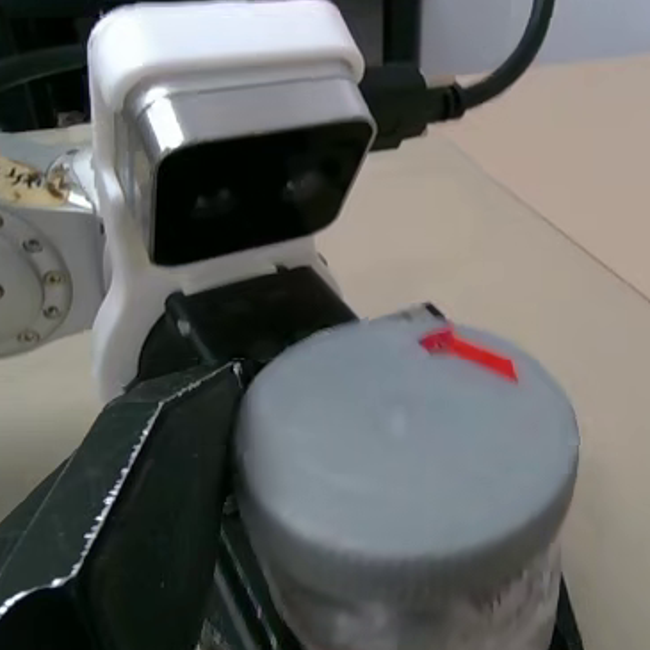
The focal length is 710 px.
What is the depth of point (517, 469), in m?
0.087
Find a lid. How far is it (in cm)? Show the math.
Position in the image: (403, 435)
Endpoints: (237, 458), (576, 458)
Span in pixels = 576 - 237 = 339 px
True span: about 4.3 cm
Distance = focal length * true span / span in pixels = 710 * 4.3 / 339 = 9.0 cm
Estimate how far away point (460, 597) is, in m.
0.081
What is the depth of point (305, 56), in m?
0.121
